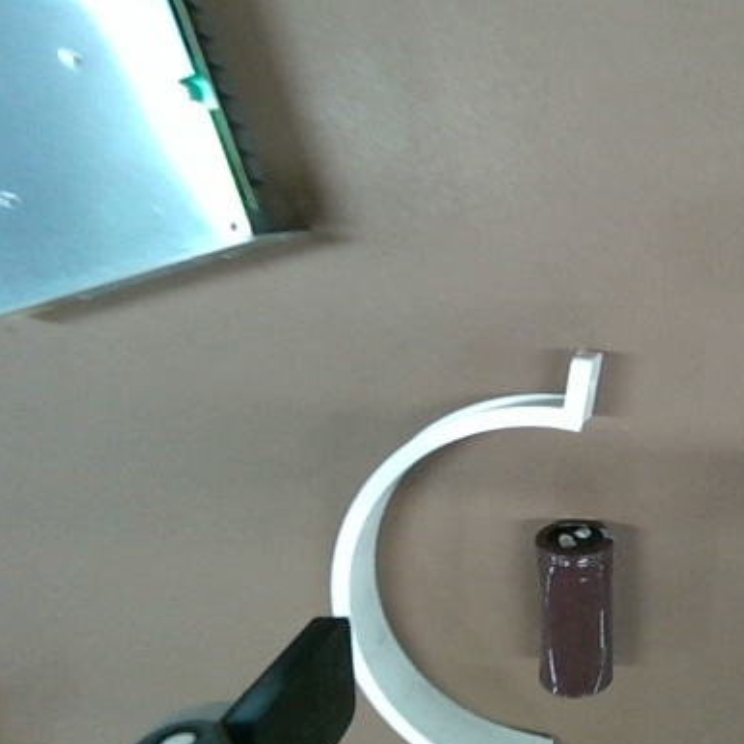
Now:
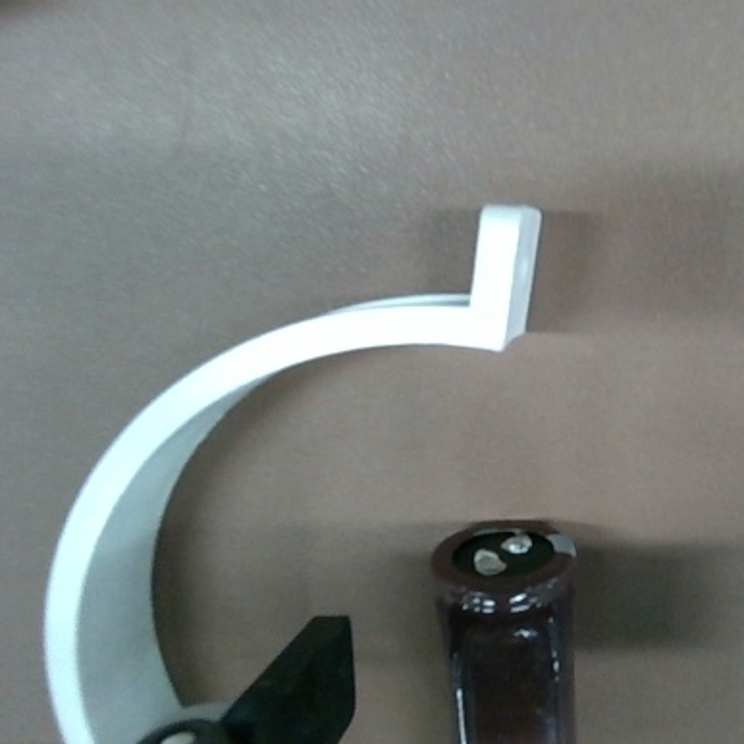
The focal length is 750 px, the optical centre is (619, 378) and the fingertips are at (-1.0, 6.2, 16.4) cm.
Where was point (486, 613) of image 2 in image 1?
[565, 567]
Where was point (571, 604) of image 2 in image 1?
[611, 566]
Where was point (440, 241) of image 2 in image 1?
[547, 364]
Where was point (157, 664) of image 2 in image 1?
[377, 603]
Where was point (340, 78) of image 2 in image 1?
[492, 280]
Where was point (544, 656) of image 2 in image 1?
[596, 593]
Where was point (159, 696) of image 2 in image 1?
[378, 622]
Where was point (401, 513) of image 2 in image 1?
[518, 511]
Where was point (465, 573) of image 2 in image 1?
[554, 546]
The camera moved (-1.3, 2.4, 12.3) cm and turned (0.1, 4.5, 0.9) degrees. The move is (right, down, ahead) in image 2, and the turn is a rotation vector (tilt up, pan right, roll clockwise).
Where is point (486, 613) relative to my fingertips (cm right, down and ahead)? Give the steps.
In image 1: (565, 567)
Lens distortion: small
Corrected for the turn = (565, 567) rotated by (-0.1, -4.5, -0.9) degrees = (508, 571)
Parallax in y = 571 − 613 = -42 px
Pixels from centre = 571 − 378 = 193 px
Depth = (focal length × move down − pixels from centre × move ahead) ÷ parallax = (750 × 2.4 − 193 × 12.3) ÷ (-42) = (1800 − 2373.9) ÷ (-42) = -573.9 ÷ (-42) = 13.7 cm
Right of the camera = (x − centre x) × depth ÷ focal length = (486 − 619) × 13.7 ÷ 750 = -2.4 cm
Down from the camera = (y − centre y) × depth ÷ focal length = (613 − 378) × 13.7 ÷ 750 = 4.3 cm
From the fingertips = (right, down, depth) − fingertips = (-2.4, 4.3, 13.7) − (-1.0, 6.2, 16.4) = (-1.4, -1.9, -2.7) cm
Between the fingers? no
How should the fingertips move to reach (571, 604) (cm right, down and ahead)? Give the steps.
In image 1: (611, 566)
Lens distortion: small
Corrected for the turn = (611, 566) rotated by (-0.1, -4.5, -0.9) degrees = (555, 569)
Parallax in y = 569 − 604 = -35 px
Pixels from centre = 569 − 378 = 191 px
Depth = (focal length × move down − pixels from centre × move ahead) ÷ parallax = (750 × 2.4 − 191 × 12.3) ÷ (-35) = (1800 − 2349.3) ÷ (-35) = -549.3 ÷ (-35) = 15.7 cm
Right of the camera = (x − centre x) × depth ÷ focal length = (571 − 619) × 15.7 ÷ 750 = -1.0 cm
Down from the camera = (y − centre y) × depth ÷ focal length = (604 − 378) × 15.7 ÷ 750 = 4.7 cm
From the fingertips = (right, down, depth) − fingertips = (-1.0, 4.7, 15.7) − (-1.0, 6.2, 16.4) = (0.0, -1.5, -0.7) cm
Between the fingers? maybe
